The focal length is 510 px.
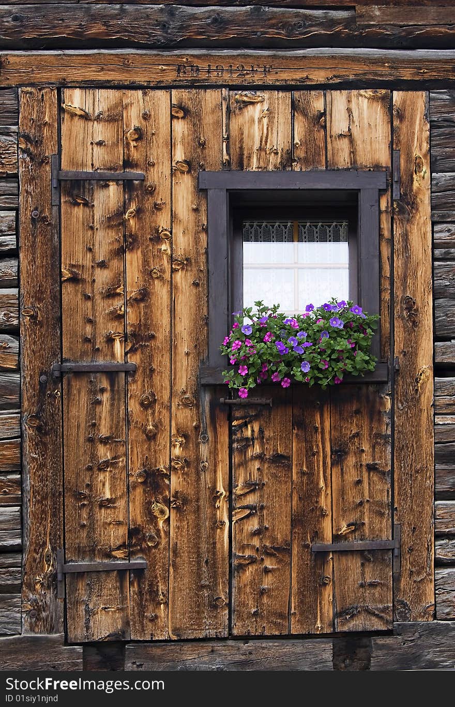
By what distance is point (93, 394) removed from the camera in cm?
256

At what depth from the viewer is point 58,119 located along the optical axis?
8.52 ft

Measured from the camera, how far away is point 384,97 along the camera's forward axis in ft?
8.70

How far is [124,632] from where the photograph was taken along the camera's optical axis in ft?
8.40

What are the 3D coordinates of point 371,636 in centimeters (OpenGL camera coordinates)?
(74, -146, -262)

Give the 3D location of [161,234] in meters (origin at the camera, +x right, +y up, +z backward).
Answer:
(-0.34, 0.61, -2.59)

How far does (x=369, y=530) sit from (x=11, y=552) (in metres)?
1.82

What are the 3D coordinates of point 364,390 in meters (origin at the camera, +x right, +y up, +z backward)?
(0.70, -0.19, -2.61)

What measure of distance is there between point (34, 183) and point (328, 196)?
4.96 feet

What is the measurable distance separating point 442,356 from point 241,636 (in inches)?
69.9

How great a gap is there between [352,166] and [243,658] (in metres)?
2.58

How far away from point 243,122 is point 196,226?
0.60 meters

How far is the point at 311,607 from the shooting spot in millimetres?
2594

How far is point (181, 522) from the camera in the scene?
258cm

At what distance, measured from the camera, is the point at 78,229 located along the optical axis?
8.47 feet

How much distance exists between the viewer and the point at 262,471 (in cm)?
259

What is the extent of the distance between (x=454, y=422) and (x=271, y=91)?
196cm

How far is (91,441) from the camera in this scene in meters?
2.57
